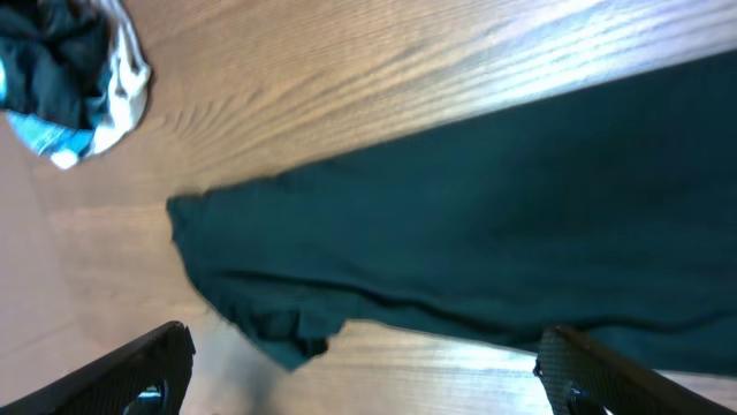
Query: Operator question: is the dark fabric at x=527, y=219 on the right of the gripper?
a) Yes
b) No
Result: a) Yes
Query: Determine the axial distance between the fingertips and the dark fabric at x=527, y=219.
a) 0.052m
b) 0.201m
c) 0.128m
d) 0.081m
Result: b) 0.201m
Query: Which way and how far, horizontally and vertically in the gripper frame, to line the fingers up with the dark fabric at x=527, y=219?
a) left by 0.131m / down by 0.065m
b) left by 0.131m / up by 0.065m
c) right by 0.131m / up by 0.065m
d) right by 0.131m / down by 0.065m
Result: d) right by 0.131m / down by 0.065m
